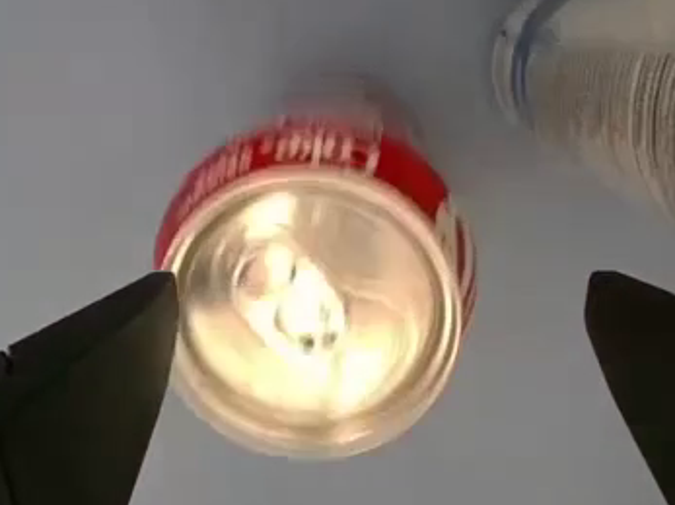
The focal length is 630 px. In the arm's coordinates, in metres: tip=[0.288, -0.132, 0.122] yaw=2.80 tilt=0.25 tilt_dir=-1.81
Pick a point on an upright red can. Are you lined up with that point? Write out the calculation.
Upright red can: pixel (318, 286)
Spot straight below the gripper: (382, 300)
Gap right in the image ≈ -0.011 m
Gap up in the image ≈ 0.005 m
Image right, in the arm's axes = (cos(yaw), sin(yaw)) = (cos(2.80), sin(2.80)) = (-0.942, 0.335)
Image up, in the arm's axes = (-sin(yaw), cos(yaw)) = (-0.335, -0.942)
Move = gap right × image right + gap up × image up = -0.011 × (-0.942, 0.335) + 0.005 × (-0.335, -0.942) = (0.009, -0.008) m
Goal = tip + move = (0.288, -0.132) + (0.009, -0.008) = (0.297, -0.140) m
Length of the move = √(0.009² + (-0.008)²) = 0.012 m
Lined up (within 0.02 m)? 0.012 < 0.02, so yes
